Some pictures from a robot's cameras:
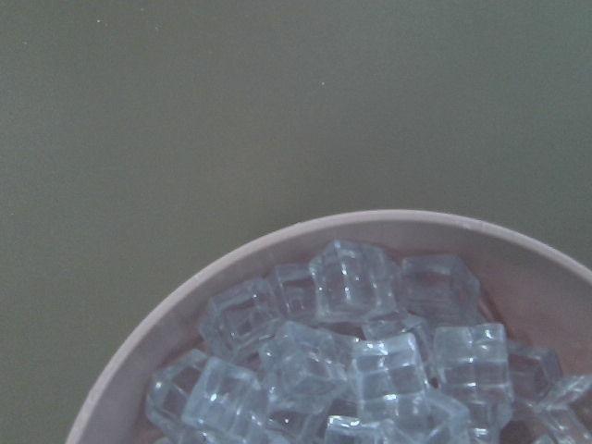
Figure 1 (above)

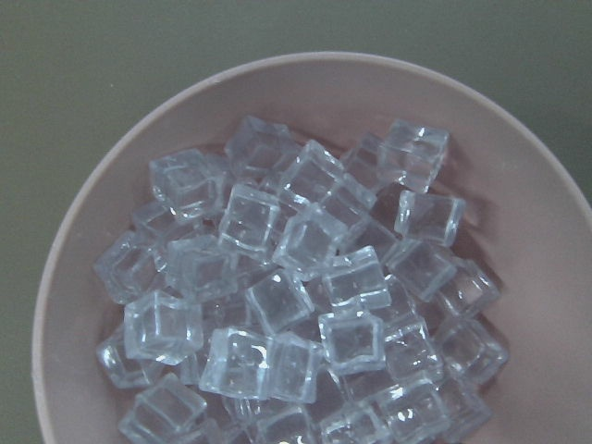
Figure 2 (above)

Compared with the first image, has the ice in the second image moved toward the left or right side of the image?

left

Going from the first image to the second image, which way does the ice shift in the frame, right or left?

left

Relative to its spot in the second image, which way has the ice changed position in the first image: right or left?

right

